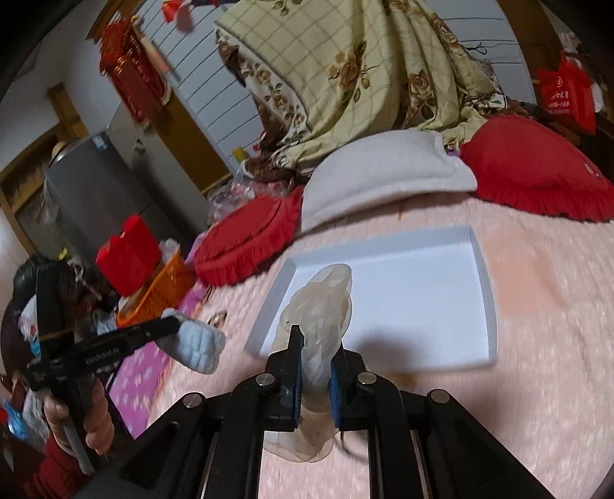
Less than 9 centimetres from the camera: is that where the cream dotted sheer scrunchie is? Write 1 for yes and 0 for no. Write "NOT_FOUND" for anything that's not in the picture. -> 0
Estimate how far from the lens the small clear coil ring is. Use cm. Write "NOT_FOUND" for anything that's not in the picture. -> NOT_FOUND
